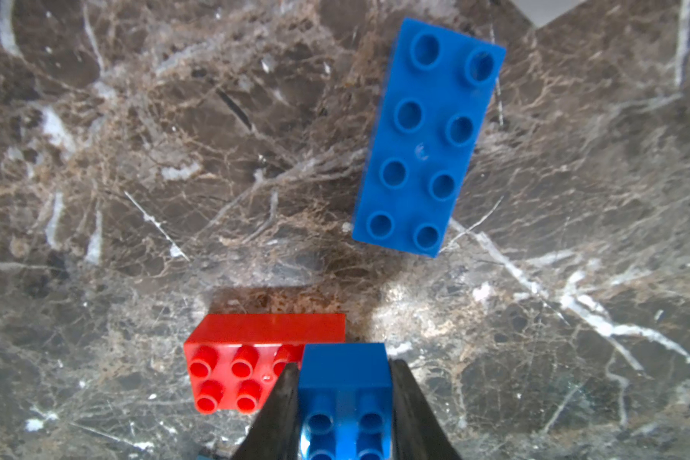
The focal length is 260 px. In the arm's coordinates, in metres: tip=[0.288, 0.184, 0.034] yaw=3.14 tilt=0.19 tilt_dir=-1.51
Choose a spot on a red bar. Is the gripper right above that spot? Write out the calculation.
Red bar: at (234, 359)
Spot straight below the gripper: (347, 376)
Offset right in the image ≈ -0.043 m
Offset up in the image ≈ 0.003 m
Image right, in the arm's axes = (cos(yaw), sin(yaw)) = (cos(3.14), sin(3.14)) = (-1.000, 0.002)
Image up, in the arm's axes = (-sin(yaw), cos(yaw)) = (-0.002, -1.000)
Move = offset right × image right + offset up × image up = -0.043 × (-1.000, 0.002) + 0.003 × (-0.002, -1.000) = (0.043, -0.003) m
Goal = tip + move = (0.288, 0.184) + (0.043, -0.003) = (0.331, 0.181) m
Distance to move = √(0.043² + (-0.003)²) = 0.043 m
Lined up (within 0.02 m)? 0.043 ≥ 0.02, so no
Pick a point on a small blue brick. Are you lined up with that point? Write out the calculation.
Small blue brick: at (344, 370)
Spot straight below the gripper: (347, 376)
Offset right in the image ≈ -0.001 m
Offset up in the image ≈ 0.009 m
Image right, in the arm's axes = (cos(yaw), sin(yaw)) = (cos(3.14), sin(3.14)) = (-1.000, 0.002)
Image up, in the arm's axes = (-sin(yaw), cos(yaw)) = (-0.002, -1.000)
Move = offset right × image right + offset up × image up = -0.001 × (-1.000, 0.002) + 0.009 × (-0.002, -1.000) = (0.001, -0.009) m
Goal = tip + move = (0.288, 0.184) + (0.001, -0.009) = (0.289, 0.175) m
Distance to move = √(0.001² + (-0.009)²) = 0.009 m
Lined up (within 0.02 m)? 0.009 < 0.02, so yes
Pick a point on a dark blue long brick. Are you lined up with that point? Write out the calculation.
Dark blue long brick: at (428, 135)
Spot straight below the gripper: (347, 376)
Offset right in the image ≈ 0.025 m
Offset up in the image ≈ 0.079 m
Image right, in the arm's axes = (cos(yaw), sin(yaw)) = (cos(3.14), sin(3.14)) = (-1.000, 0.002)
Image up, in the arm's axes = (-sin(yaw), cos(yaw)) = (-0.002, -1.000)
Move = offset right × image right + offset up × image up = 0.025 × (-1.000, 0.002) + 0.079 × (-0.002, -1.000) = (-0.025, -0.079) m
Goal = tip + move = (0.288, 0.184) + (-0.025, -0.079) = (0.263, 0.105) m
Distance to move = √((-0.025)² + (-0.079)²) = 0.083 m
Lined up (within 0.02 m)? 0.083 ≥ 0.02, so no
